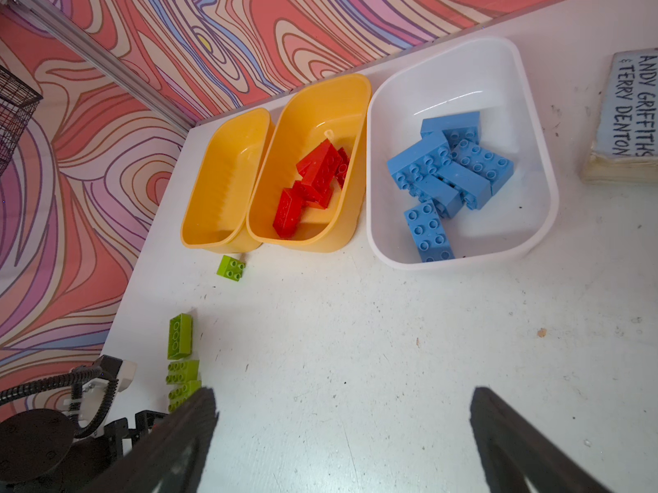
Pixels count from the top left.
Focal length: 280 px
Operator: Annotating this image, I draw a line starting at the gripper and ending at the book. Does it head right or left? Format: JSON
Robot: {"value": "right"}
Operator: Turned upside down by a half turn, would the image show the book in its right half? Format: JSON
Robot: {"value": "no"}
